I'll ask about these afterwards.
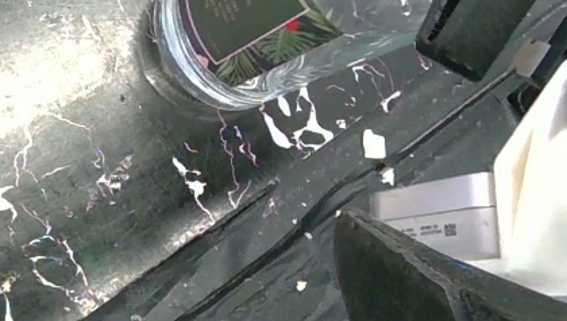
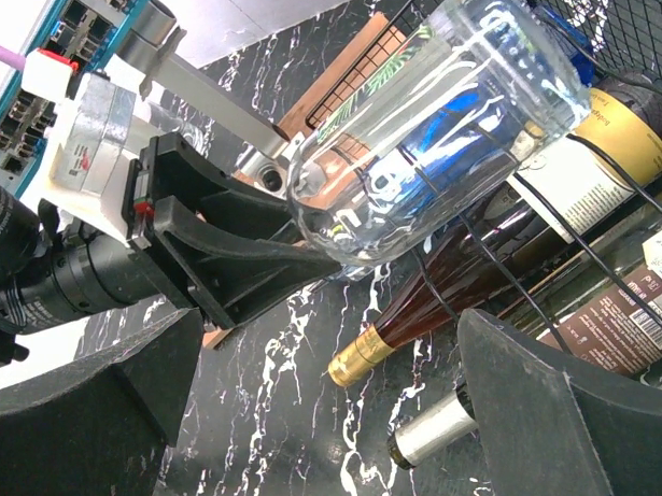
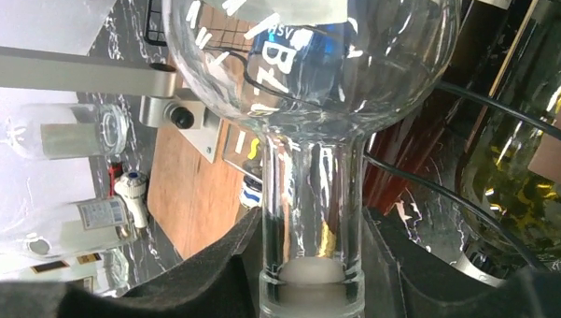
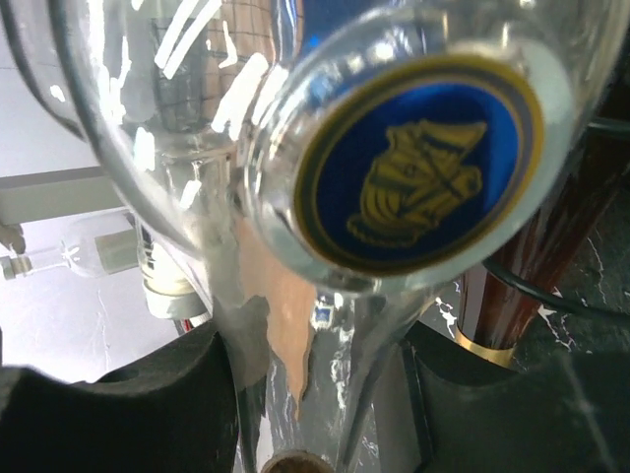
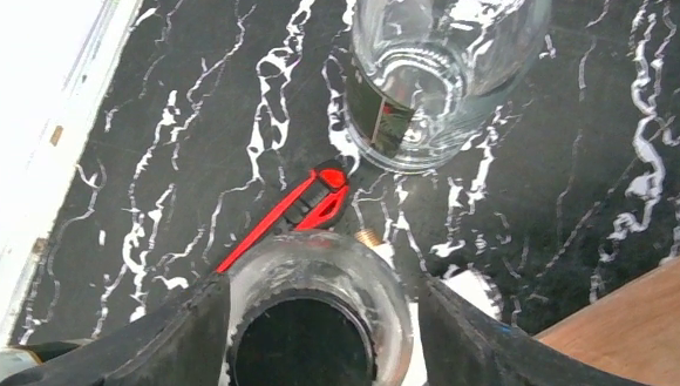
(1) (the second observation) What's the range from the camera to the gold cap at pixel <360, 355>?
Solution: I'd estimate 39.8 cm.
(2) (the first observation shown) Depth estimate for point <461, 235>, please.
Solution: I'd estimate 15.5 cm.
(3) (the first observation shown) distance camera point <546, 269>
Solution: That's 15.6 cm.
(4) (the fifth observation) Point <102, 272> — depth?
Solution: It's roughly 34.0 cm from the lens.
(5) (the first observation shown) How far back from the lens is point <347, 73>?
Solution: About 39.8 cm.
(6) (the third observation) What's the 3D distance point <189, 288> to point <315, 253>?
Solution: Straight line: 4.9 cm.
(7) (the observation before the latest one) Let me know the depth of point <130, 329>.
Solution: Its depth is about 88.4 cm.
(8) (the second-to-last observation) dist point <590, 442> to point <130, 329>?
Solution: Just about 96.0 cm.
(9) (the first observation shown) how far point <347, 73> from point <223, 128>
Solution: It comes to 10.0 cm.
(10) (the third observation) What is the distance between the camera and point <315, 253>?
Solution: Somewhere near 11.6 cm.
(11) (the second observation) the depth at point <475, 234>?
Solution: Somewhere near 33.3 cm.
